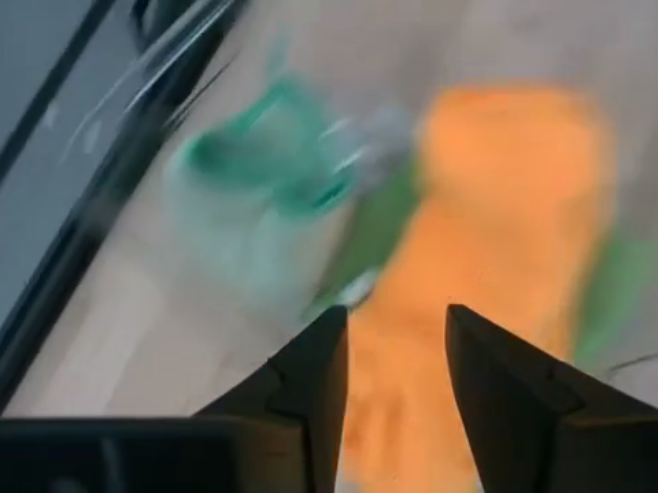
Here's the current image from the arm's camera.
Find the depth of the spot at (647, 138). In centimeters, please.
approximately 25.6 centimeters

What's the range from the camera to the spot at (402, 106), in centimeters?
approximately 29.5 centimeters

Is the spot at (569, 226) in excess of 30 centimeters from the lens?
no

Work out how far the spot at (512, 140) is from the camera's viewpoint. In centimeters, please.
approximately 17.9 centimeters

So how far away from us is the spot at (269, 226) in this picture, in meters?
approximately 0.298 meters

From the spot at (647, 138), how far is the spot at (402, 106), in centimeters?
approximately 15.2 centimeters

